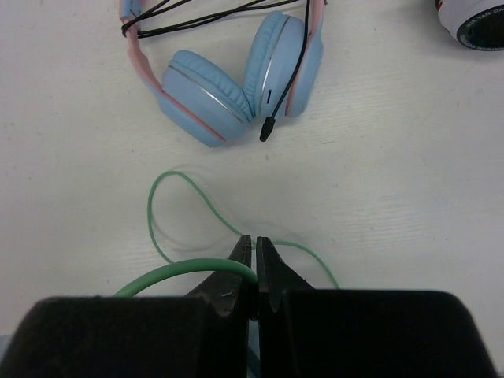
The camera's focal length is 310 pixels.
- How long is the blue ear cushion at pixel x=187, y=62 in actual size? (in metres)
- Based on the photo, the length of the blue ear cushion at pixel x=187, y=62 is estimated at 0.072 meters.
